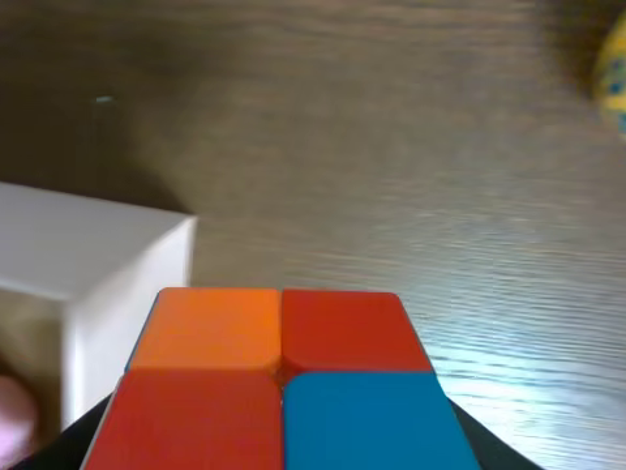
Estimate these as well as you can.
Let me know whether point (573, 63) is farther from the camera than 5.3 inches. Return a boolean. True
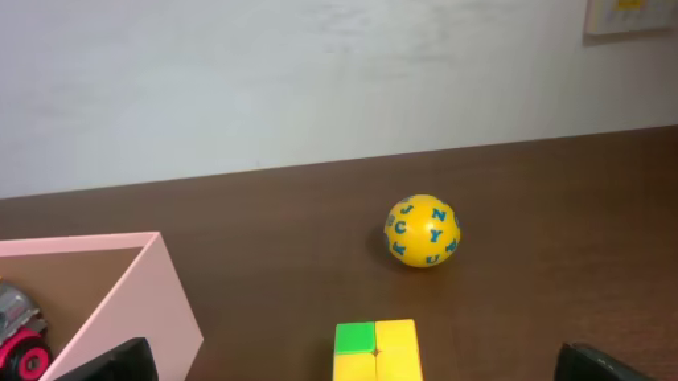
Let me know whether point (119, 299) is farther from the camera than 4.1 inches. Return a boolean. True
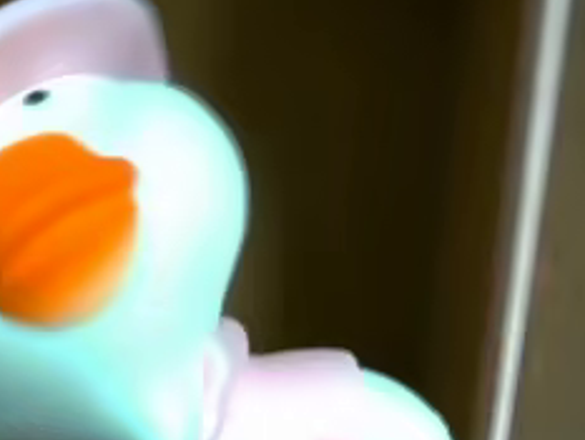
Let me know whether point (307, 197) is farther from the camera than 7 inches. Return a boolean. True
